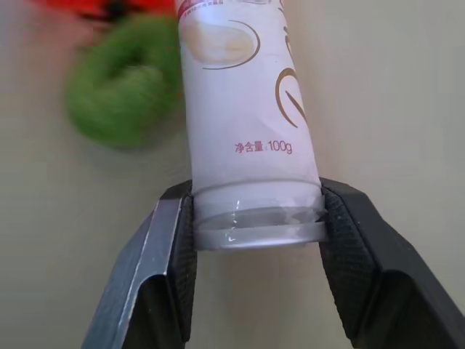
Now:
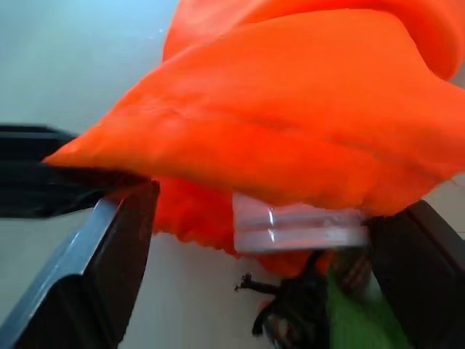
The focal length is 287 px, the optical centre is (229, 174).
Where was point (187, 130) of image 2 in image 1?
out of view
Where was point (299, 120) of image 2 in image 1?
out of view
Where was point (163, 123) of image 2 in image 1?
out of view
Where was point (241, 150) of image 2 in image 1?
out of view
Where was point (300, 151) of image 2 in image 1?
out of view
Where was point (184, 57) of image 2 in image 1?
out of view
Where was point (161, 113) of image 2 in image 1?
out of view
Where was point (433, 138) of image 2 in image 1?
out of view
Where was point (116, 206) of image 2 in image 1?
on the gripper
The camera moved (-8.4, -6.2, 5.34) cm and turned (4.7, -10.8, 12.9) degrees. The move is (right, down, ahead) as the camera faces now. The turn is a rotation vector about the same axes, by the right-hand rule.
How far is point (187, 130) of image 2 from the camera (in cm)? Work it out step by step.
Same point in image 1: out of view, so can't triangulate
Depth by eye: about 6.4 cm
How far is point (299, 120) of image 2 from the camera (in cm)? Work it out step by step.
Same point in image 1: out of view, so can't triangulate
Depth by eye: about 6.2 cm
